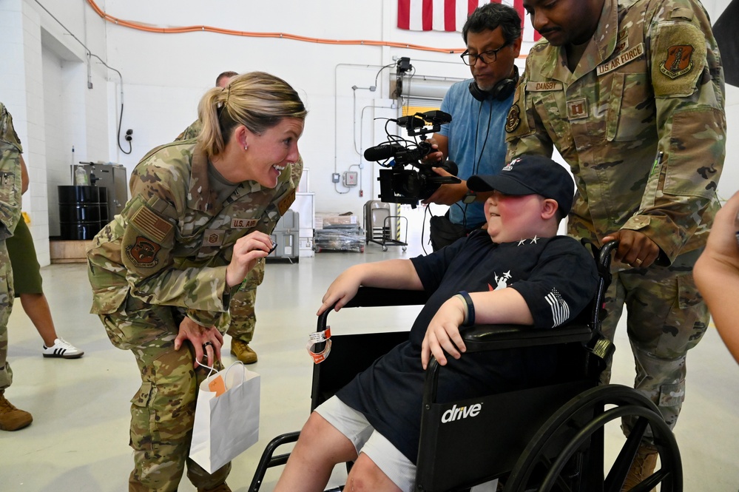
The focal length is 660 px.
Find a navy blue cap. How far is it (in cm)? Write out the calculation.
Position in the image: (530, 180)
Endpoints: (470, 176), (574, 183)
Size in the image = √((574 − 470)² + (183 − 176)²) = 104 px
Real size ≈ 24.7 cm
Depth = focal length × real size / size in the image = 660 × 24.7 / 104 = 156.8 cm
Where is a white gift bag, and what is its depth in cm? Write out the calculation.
Position in the image: (225, 417)
Endpoints: (208, 472), (242, 364)
Size in the image = √((242 − 208)² + (472 − 364)²) = 113 px
Real size ≈ 28.5 cm
Depth = focal length × real size / size in the image = 660 × 28.5 / 113 = 166.5 cm
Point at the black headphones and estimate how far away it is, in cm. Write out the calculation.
Position in the image: (496, 89)
Endpoints: (472, 96), (518, 81)
Size in the image = √((518 − 472)² + (96 − 81)²) = 48 px
Real size ≈ 16.3 cm
Depth = focal length × real size / size in the image = 660 × 16.3 / 48 = 224.1 cm
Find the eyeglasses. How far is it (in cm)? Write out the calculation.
Position in the image: (481, 56)
Endpoints: (461, 60), (507, 45)
Size in the image = √((507 − 461)² + (60 − 45)²) = 48 px
Real size ≈ 15.9 cm
Depth = focal length × real size / size in the image = 660 × 15.9 / 48 = 218.6 cm
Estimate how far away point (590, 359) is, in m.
1.467
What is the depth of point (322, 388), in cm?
169.4
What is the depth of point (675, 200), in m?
1.524
